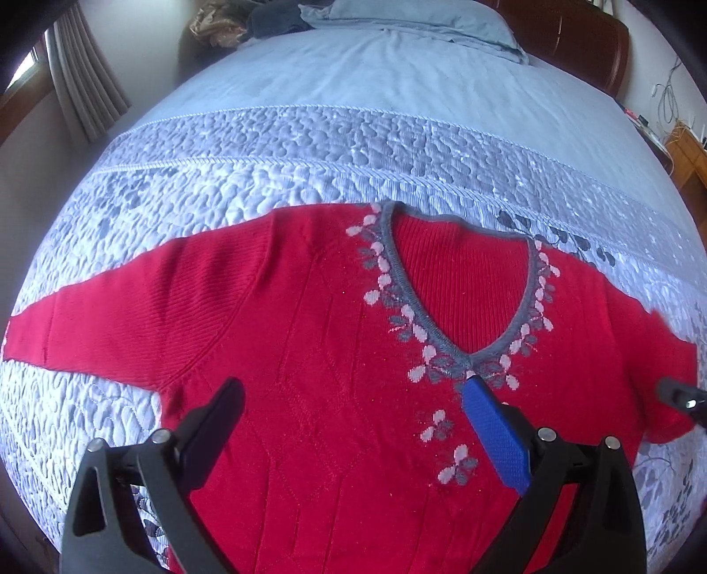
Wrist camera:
the surface at 505,163 camera distance ... 30.0 cm
depth at the surface at 260,115 ... 34.5 cm
camera depth of the surface at 537,345 ... 19.7 cm
closer to viewer the surface at 449,120 vs the surface at 438,391 ... the surface at 438,391
est. distance the surface at 260,115 to the surface at 537,345 ... 48.4 cm
